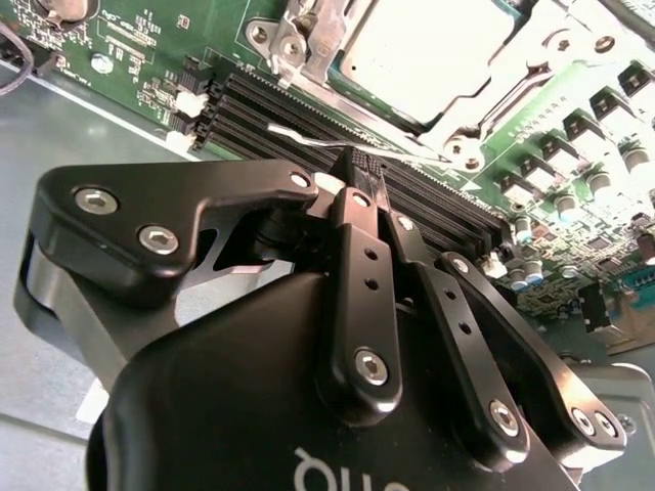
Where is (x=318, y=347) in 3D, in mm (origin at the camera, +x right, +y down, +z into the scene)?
(-1, 20, 77)

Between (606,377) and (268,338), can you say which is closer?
(268,338)

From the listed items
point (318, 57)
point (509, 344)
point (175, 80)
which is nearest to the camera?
point (509, 344)

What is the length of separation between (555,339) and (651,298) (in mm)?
55

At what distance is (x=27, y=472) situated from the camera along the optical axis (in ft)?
0.349

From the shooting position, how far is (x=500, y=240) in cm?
18.1

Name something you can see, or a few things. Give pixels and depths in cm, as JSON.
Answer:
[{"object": "green motherboard", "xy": [143, 51], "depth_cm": 15.7}, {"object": "thin metal lever", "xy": [287, 131], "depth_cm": 16.8}, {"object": "cpu", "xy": [425, 47], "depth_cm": 12.7}]

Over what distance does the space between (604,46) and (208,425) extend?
0.501ft

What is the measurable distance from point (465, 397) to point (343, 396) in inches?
1.02

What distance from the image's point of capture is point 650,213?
168 mm

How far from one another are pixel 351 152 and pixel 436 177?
0.145 ft

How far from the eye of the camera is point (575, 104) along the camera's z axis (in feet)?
0.459

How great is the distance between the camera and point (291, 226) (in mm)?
118

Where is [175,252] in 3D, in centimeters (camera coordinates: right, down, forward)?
(-2.8, 0.2, 7.5)

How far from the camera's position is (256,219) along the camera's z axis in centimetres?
11.6

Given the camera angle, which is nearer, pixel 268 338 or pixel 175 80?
pixel 268 338

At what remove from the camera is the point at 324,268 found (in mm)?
103

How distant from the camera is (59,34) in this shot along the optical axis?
0.158 m
